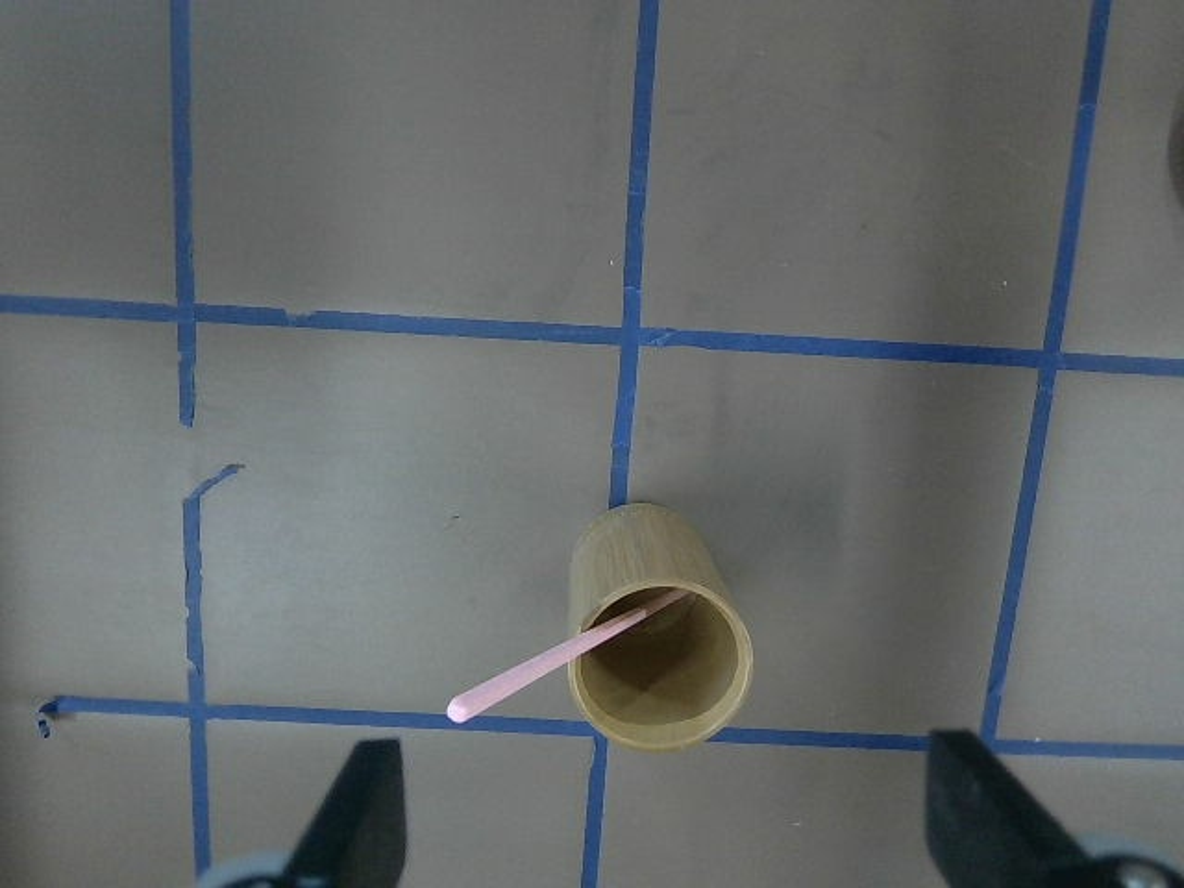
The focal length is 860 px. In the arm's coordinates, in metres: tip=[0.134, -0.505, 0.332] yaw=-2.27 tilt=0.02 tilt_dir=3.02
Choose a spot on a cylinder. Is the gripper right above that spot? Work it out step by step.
Cylinder: pixel (639, 550)
Spot straight below the gripper: (610, 468)
Gap right in the image ≈ 0.011 m
Gap up in the image ≈ -0.027 m
Image right, in the arm's axes = (cos(yaw), sin(yaw)) = (cos(-2.27), sin(-2.27)) = (-0.644, -0.765)
Image up, in the arm's axes = (-sin(yaw), cos(yaw)) = (0.765, -0.644)
Move = gap right · image right + gap up · image up = 0.011 · (-0.644, -0.765) + (-0.027) · (0.765, -0.644) = (-0.028, 0.009) m
Goal = tip + move = (0.134, -0.505) + (-0.028, 0.009) = (0.106, -0.496) m
Length of the move = √((-0.028)² + 0.009²) = 0.029 m
Lined up (within 0.02 m)? 0.029 ≥ 0.02, so no
